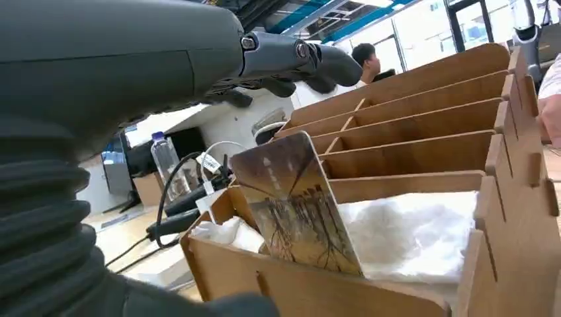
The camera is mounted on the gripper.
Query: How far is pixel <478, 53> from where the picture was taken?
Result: 6.9 inches
